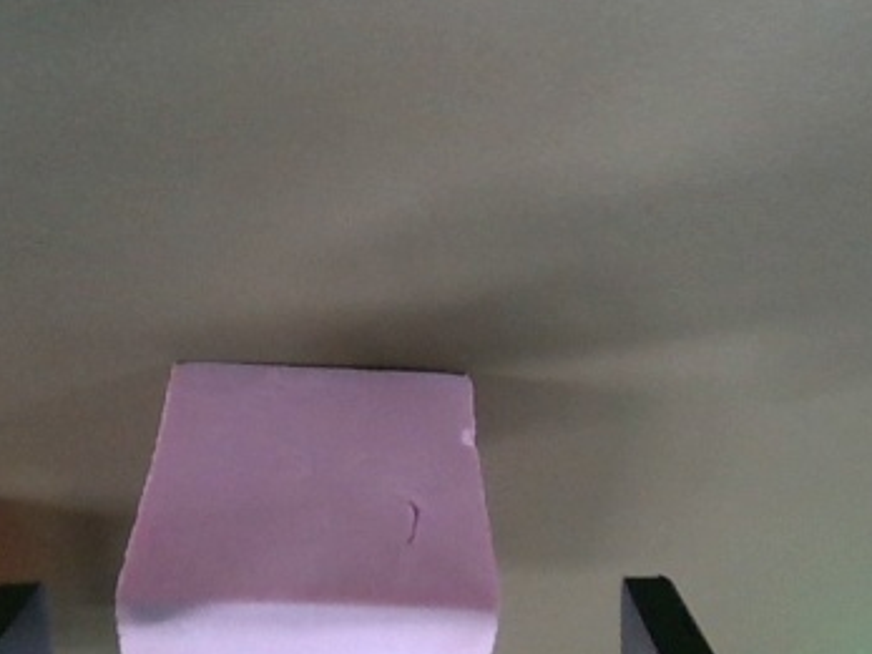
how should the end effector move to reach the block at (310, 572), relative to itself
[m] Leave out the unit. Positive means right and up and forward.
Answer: (-0.004, 0.007, -0.007)
